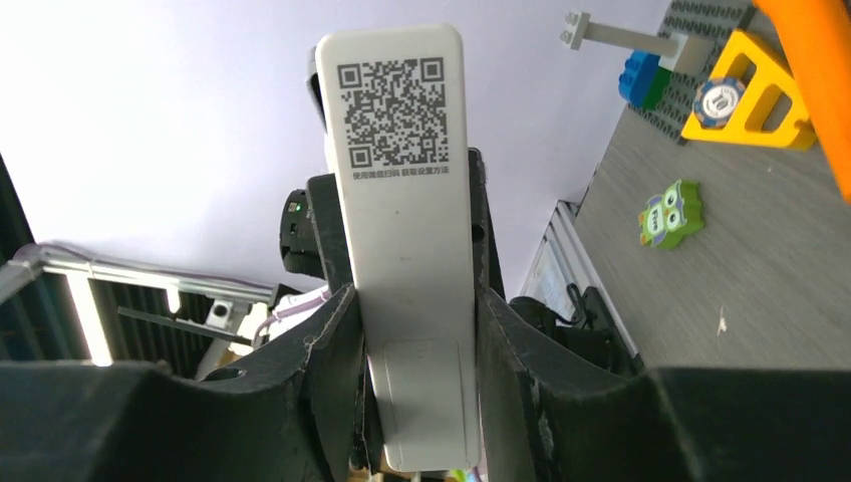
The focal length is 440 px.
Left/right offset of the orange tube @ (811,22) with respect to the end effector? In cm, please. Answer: 25.1cm to the right.
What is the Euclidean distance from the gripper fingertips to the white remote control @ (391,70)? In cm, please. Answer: 7.4cm.
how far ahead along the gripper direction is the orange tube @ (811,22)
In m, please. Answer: 0.207m.
